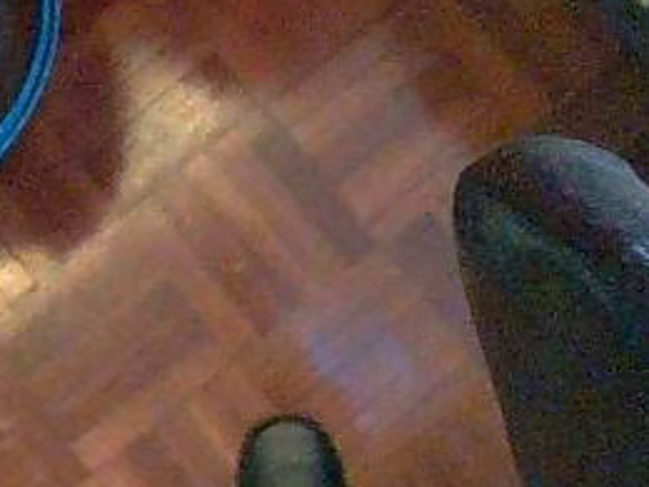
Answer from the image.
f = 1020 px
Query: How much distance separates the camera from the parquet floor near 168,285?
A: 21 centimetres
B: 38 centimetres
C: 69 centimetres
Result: C
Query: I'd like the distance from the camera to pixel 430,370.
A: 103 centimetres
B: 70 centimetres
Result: B
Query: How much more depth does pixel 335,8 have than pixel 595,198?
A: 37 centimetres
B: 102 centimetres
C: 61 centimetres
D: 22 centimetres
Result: C
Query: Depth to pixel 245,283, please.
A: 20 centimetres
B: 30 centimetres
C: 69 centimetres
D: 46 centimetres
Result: C
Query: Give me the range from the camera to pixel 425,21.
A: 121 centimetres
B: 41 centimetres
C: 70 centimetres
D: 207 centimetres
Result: C
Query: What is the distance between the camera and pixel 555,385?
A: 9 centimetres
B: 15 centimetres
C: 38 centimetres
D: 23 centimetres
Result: A
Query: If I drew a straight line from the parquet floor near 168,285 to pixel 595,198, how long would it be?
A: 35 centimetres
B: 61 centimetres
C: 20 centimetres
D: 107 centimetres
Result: B
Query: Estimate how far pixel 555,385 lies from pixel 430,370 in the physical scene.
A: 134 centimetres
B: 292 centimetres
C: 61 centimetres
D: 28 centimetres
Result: C
